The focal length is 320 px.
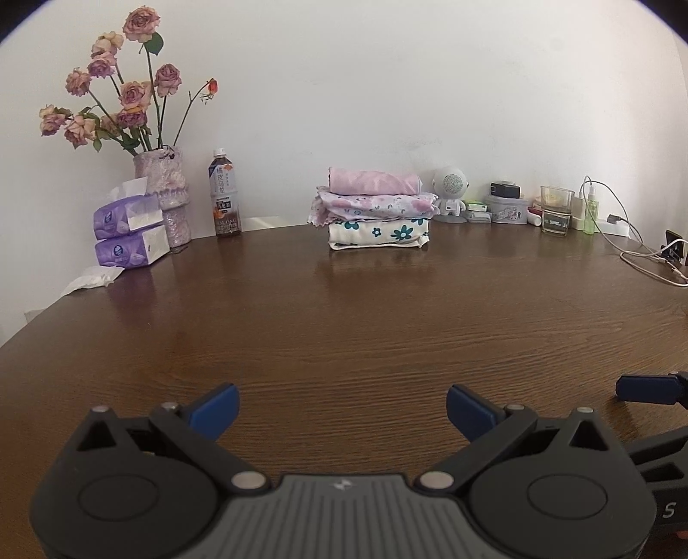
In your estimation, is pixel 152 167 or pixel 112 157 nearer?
pixel 152 167

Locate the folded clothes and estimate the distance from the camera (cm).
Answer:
[375,209], 47.6 cm

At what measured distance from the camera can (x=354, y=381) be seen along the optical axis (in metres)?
0.22

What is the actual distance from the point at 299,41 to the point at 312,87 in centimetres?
14.0

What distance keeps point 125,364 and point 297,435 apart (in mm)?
192

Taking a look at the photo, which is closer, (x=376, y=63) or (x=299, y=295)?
(x=299, y=295)

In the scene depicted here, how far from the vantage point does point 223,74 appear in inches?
22.92

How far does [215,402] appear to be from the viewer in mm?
113

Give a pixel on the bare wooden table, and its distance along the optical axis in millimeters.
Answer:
(344, 310), 322 millimeters

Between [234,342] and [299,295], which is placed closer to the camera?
[234,342]

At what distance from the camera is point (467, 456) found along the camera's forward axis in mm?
67

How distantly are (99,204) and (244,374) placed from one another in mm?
864

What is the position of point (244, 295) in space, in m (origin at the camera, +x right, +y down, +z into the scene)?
(-0.120, -0.019, 0.375)

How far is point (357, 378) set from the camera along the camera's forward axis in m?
0.22

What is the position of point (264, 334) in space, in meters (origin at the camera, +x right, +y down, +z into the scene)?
(-0.072, 0.021, 0.286)

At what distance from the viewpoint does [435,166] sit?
0.71 metres

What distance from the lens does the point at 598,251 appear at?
1.583ft

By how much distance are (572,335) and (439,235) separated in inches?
14.88

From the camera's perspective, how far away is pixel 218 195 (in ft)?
2.17
